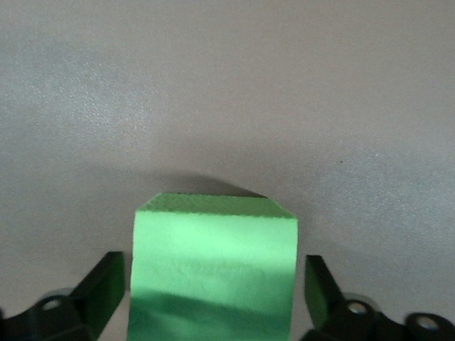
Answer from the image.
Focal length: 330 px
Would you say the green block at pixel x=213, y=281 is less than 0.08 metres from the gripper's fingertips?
Yes.
